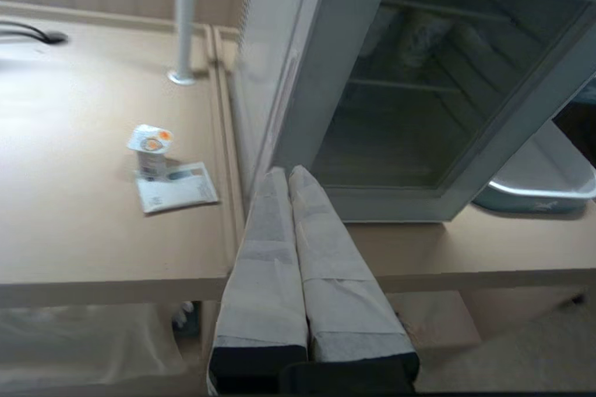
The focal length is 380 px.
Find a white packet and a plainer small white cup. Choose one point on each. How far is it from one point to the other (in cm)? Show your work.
White packet: pixel (183, 188), depth ≈ 62.3 cm
Plainer small white cup: pixel (152, 138), depth ≈ 60.5 cm
Gap across the image ≈ 9.1 cm
Depth gap = 62.3 - 60.5 = 1.8 cm
Straight-line distance = sqrt(gap across the image^2 + depth gap^2) = sqrt(9.1^2 + 1.8^2) = 9.3 cm
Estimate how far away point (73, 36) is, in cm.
85.5
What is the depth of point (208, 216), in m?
0.602
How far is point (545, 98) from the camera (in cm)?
47.2
